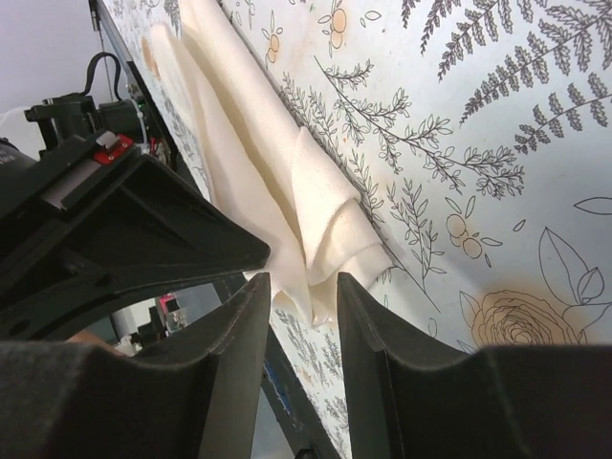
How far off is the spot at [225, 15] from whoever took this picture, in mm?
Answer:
256 mm.
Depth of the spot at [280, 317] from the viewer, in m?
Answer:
Roughly 0.335 m.
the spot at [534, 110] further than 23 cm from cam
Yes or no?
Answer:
No
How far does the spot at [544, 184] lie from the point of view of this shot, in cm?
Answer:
I'd say 11.5 cm.
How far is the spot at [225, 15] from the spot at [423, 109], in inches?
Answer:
Roughly 7.1 in.
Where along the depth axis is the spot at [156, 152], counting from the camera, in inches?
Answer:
About 21.4 in.
